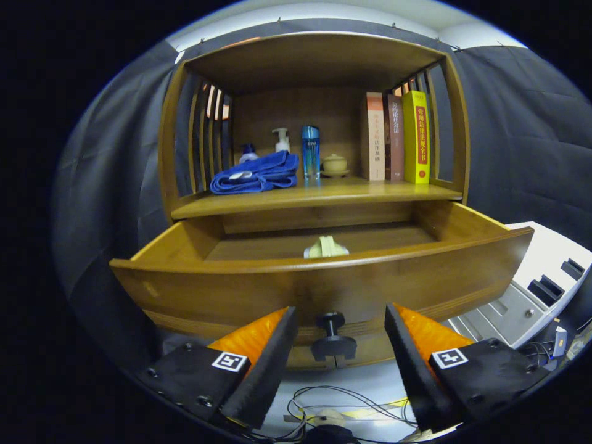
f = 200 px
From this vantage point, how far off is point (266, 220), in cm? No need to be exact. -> It's about 50 cm away.
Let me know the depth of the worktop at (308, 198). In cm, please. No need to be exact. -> Depth: 30 cm.
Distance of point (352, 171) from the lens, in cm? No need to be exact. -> Approximately 62 cm.
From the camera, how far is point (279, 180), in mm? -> It's 416 mm away.
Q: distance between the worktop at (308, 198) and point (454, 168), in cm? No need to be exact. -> Around 29 cm.
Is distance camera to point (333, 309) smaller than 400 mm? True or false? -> true
